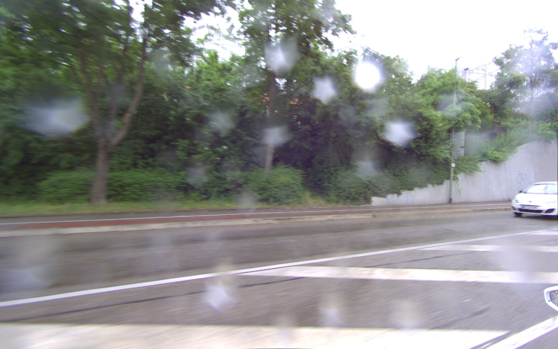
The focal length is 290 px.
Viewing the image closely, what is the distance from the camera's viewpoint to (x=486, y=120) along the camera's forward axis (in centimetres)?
2176

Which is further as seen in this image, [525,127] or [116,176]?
[525,127]

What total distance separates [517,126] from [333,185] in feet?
62.3

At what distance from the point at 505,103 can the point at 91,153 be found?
2705 centimetres

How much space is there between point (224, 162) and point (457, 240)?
10248 mm

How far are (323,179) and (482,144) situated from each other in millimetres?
12906

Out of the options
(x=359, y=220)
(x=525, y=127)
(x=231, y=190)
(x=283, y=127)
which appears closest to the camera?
(x=359, y=220)

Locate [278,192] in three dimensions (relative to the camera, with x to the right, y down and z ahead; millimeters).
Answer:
(-106, 684, 12786)

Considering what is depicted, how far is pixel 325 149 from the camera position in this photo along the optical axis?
16.2m

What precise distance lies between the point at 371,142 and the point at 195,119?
29.1ft

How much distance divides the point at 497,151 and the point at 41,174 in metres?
26.3

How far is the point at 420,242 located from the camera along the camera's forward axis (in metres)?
15.9

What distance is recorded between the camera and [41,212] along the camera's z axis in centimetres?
912

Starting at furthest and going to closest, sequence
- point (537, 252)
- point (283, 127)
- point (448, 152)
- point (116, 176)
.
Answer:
point (283, 127)
point (448, 152)
point (116, 176)
point (537, 252)

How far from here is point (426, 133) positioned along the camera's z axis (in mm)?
14780

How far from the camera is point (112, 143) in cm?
1069

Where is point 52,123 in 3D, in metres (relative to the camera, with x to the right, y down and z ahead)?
(-10.38, -2.33, 12.97)

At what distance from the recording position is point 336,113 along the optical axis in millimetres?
16167

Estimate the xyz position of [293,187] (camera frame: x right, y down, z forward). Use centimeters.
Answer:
(58, 49, 1319)

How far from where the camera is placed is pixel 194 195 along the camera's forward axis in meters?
13.5

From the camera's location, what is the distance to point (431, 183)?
649 inches

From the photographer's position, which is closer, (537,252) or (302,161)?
(537,252)

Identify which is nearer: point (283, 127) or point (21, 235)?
point (21, 235)
